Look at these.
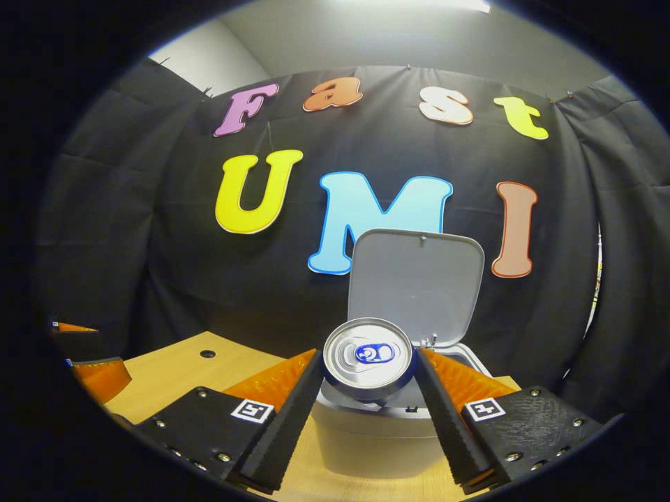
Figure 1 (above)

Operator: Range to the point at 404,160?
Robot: 508 millimetres
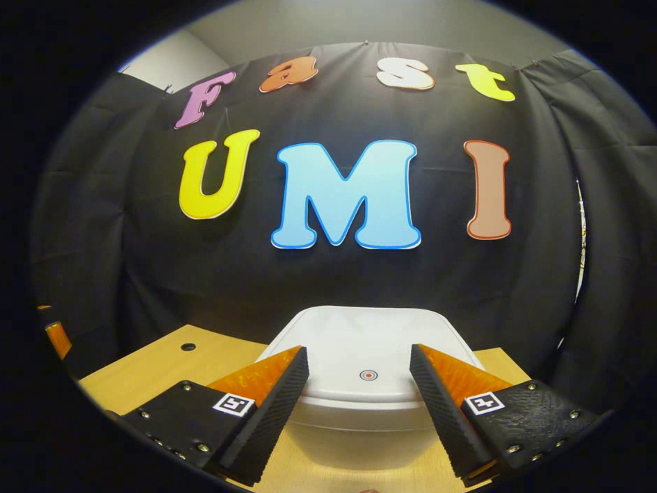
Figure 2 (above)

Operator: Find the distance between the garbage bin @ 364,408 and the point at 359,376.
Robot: 34 millimetres
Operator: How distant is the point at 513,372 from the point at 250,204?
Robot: 864 millimetres
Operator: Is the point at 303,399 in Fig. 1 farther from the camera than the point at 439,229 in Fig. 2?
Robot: no
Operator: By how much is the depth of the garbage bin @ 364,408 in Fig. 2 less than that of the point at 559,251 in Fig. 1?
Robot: 277 millimetres
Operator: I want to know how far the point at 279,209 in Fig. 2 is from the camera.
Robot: 516 millimetres
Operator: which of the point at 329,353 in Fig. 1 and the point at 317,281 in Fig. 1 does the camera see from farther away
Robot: the point at 317,281 in Fig. 1
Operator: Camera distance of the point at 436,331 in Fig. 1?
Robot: 281 millimetres
